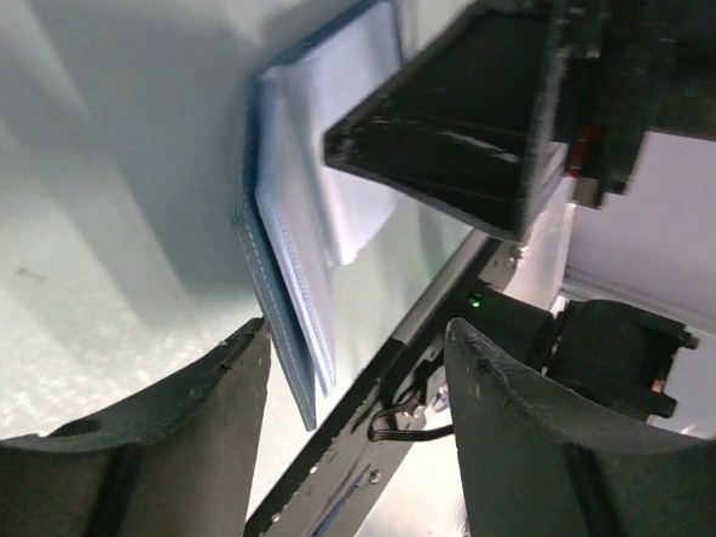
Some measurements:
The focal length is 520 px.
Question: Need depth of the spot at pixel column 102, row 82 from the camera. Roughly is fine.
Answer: Roughly 5 inches.

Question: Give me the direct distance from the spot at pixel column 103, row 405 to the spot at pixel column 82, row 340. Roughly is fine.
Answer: Roughly 1 inch.

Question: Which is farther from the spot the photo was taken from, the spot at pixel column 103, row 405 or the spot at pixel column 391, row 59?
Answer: The spot at pixel column 391, row 59.

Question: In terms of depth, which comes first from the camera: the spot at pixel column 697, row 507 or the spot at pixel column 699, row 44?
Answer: The spot at pixel column 697, row 507.

